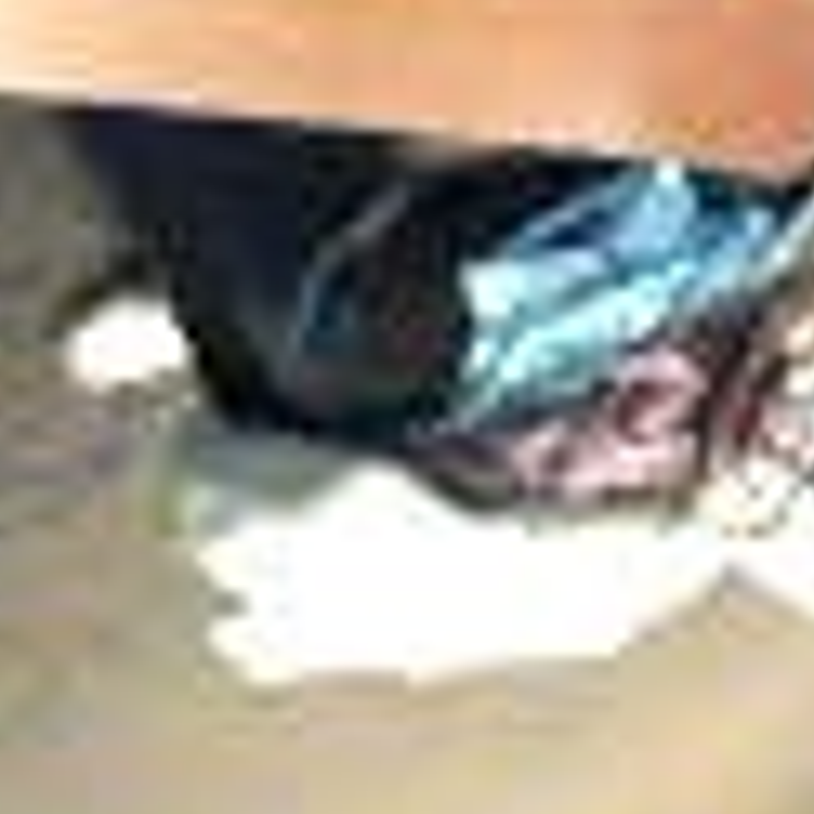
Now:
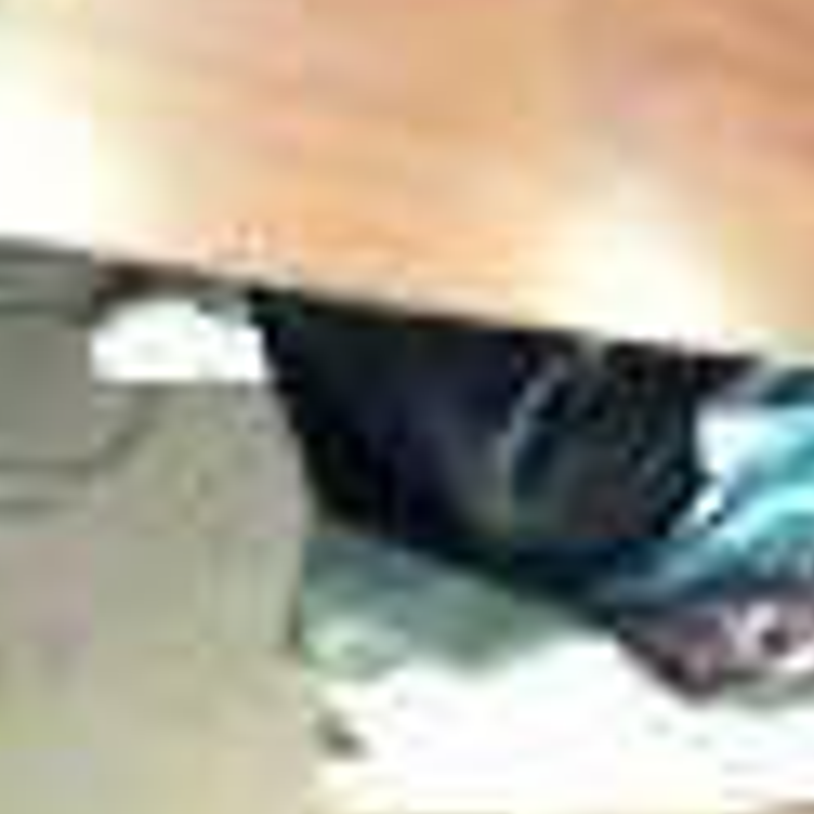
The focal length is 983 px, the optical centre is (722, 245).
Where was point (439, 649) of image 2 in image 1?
[270, 497]
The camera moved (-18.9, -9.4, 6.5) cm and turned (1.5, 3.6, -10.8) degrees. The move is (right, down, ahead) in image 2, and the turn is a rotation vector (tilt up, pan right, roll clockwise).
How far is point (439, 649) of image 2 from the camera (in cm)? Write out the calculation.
In image 1: (270, 497)
Lens distortion: too large to triangulate
Estimated depth ≈ 46.4 cm
